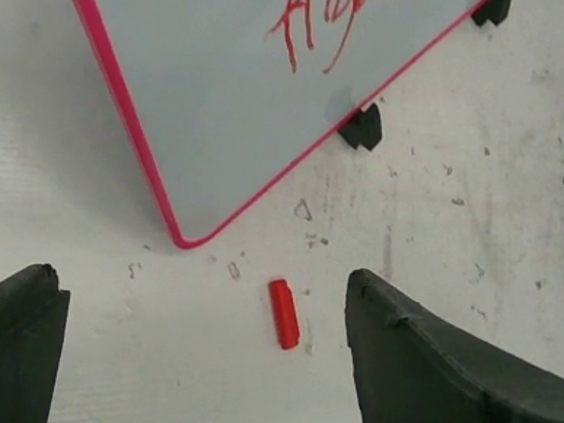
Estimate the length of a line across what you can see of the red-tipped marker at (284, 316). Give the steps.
True size ≈ 4.4 cm
Opposite edges: (278, 279), (291, 348)
Size in the image = sqrt((291 - 278)^2 + (348 - 279)^2) = 70 px
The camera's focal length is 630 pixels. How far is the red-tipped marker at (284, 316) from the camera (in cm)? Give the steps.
Distance = focal length * true size / size in the image = 630 * 4.4 / 70 = 39.6 cm
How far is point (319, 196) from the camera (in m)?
0.407
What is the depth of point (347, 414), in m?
0.413
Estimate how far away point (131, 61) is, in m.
0.223
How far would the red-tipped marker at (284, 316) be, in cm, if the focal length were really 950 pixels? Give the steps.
Distance = focal length * true size / size in the image = 950 * 4.4 / 70 = 59.7 cm
